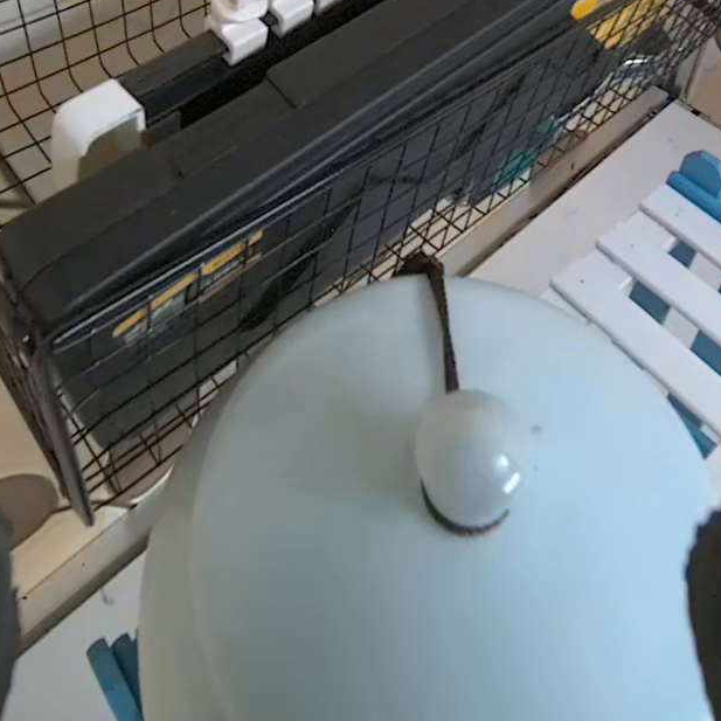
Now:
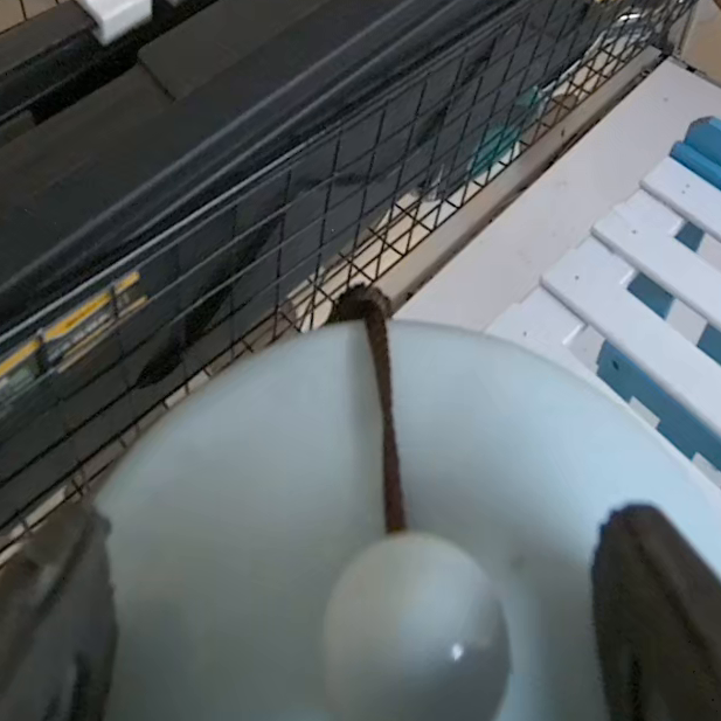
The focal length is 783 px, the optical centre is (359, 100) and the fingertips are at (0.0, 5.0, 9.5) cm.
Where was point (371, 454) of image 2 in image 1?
[435, 362]
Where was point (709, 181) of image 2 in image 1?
[699, 206]
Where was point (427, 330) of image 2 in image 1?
[476, 284]
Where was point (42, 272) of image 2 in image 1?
[208, 222]
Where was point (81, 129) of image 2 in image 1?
[230, 124]
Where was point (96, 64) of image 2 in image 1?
[225, 79]
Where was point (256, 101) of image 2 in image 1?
[356, 109]
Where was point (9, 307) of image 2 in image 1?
[190, 243]
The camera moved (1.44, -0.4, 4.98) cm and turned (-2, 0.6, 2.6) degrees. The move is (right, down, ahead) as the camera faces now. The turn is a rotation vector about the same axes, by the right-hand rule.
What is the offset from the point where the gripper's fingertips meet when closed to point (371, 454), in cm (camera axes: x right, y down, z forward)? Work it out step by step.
Match in image 1: (435, 362)
Lens distortion: small
With the camera's turn undone = (435, 362) rotated by (2, -0.6, -2.6) degrees = (437, 328)
Disparity in y = 328 − 454 = -126 px
Pixels from centre = 328 − 100 = 228 px
Depth = (focal length × move down − pixels from centre × move ahead) ÷ disparity = (783 × (-0.4) − 228 × 4.98) ÷ (-126) = (-313.2 − 1135.44) ÷ (-126) = -1448.64 ÷ (-126) = 11.5 cm
Right of the camera ≈ 0.2 cm
Down from the camera ≈ 4.9 cm
Offset = (right, down, depth) − fingertips = (0.2, 4.9, 11.5) − (0.0, 5.0, 9.5) = (0.2, -0.1, 2.0) cm
Between the fingers? no
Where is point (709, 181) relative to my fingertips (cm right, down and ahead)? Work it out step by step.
Match in image 1: (699, 206)
Lens distortion: small, but non-square pixels can throw off triangulation
Depth ≈ 30.2 cm
Right of the camera ≈ 13.5 cm
Down from the camera ≈ 2.9 cm
Offset = (right, down, depth) − fingertips = (13.5, 2.9, 30.2) − (0.0, 5.0, 9.5) = (13.5, -2.1, 20.7) cm
Between the fingers? no
